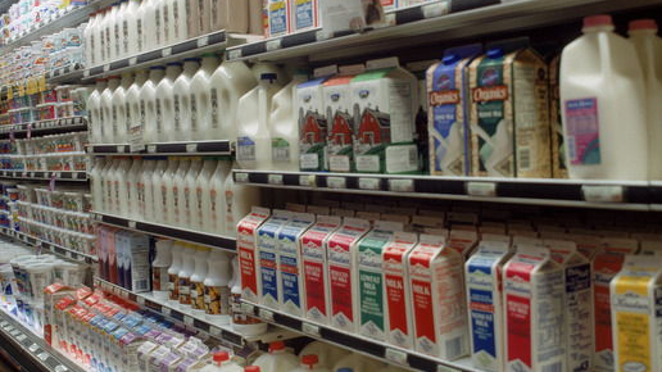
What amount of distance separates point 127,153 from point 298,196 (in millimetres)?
1149

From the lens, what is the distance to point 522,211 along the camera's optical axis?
211 cm

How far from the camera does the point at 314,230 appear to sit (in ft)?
7.93

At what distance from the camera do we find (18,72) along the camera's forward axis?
555cm

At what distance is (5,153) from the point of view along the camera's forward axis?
20.9ft

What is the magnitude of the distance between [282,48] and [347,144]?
458 mm

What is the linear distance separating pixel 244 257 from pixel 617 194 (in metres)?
1.64

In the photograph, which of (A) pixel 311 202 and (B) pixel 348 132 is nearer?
(B) pixel 348 132

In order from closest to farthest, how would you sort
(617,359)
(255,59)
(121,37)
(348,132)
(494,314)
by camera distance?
(617,359), (494,314), (348,132), (255,59), (121,37)

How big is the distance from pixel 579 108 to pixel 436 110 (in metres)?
0.49

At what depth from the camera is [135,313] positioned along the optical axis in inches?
154

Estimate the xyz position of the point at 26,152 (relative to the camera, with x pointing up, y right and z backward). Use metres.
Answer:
(0.28, -2.43, -5.67)

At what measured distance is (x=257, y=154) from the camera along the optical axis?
2707 mm

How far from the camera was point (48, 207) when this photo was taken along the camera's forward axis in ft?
17.3

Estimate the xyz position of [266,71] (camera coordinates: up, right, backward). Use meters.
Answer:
(0.47, -0.26, -2.79)

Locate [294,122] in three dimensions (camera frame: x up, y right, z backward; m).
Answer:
(0.24, -0.14, -2.57)

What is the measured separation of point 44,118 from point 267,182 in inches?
126

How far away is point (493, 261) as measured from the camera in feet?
5.85

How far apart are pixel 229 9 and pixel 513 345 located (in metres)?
1.87

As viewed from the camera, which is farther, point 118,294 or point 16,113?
point 16,113

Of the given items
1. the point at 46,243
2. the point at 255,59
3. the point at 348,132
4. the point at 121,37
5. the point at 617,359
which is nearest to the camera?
the point at 617,359

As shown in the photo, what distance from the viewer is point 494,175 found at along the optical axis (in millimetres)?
1752

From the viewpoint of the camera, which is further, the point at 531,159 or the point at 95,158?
the point at 95,158
